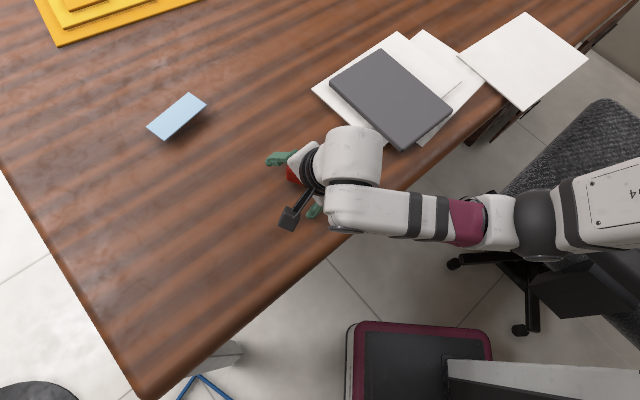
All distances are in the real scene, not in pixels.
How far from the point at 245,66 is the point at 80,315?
107.7cm

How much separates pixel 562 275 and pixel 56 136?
1.128m

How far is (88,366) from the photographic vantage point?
1.139 meters

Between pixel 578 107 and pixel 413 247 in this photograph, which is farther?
pixel 578 107

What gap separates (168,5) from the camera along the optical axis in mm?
789

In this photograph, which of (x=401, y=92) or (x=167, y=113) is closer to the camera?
(x=167, y=113)

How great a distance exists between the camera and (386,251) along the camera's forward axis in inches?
54.41

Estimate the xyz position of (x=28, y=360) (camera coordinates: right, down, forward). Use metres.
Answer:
(-0.971, 0.534, 1.132)

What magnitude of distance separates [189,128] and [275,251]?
30.4 cm

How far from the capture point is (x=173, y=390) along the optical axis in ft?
3.708

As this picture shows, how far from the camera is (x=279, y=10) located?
822 mm

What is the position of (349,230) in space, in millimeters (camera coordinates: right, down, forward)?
(32, 33, 365)

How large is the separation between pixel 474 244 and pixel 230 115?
1.689 feet

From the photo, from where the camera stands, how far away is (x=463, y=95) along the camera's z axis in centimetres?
75.3

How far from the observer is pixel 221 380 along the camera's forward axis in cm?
115.3

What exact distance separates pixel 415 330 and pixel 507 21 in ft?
2.926

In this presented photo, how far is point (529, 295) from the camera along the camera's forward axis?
1245mm

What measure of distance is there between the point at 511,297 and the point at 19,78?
164.1cm

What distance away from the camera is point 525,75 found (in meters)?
0.787

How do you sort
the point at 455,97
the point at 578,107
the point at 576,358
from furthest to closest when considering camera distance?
the point at 578,107
the point at 576,358
the point at 455,97

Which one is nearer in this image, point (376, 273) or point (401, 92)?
point (401, 92)

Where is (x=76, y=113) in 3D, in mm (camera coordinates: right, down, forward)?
(-474, -168, 662)

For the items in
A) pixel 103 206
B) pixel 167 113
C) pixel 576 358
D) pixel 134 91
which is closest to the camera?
pixel 103 206
